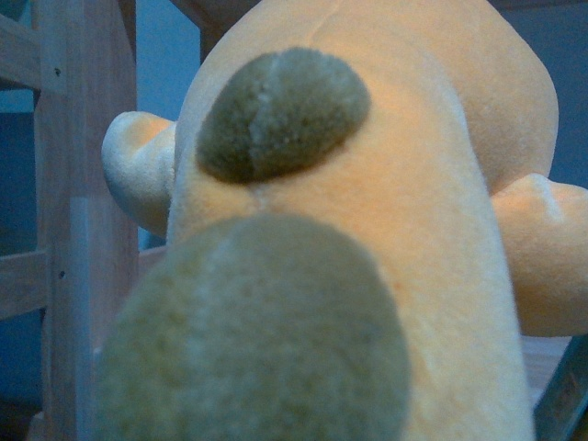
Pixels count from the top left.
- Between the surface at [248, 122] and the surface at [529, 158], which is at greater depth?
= surface at [529, 158]
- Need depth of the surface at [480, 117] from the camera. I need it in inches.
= 3.8
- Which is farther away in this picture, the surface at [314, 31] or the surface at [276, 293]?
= surface at [314, 31]
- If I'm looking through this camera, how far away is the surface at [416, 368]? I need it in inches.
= 2.3
